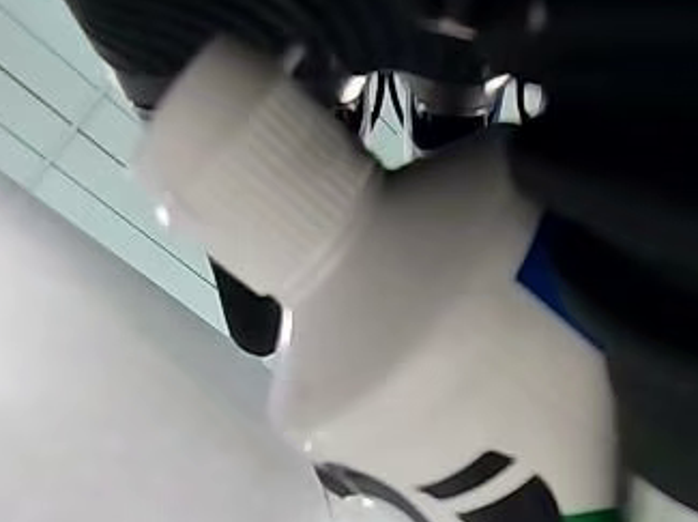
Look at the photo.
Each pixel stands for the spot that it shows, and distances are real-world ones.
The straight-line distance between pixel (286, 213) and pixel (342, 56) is 1.9cm.
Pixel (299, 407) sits 9.2cm from the camera.
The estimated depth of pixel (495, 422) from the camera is 8.0cm.
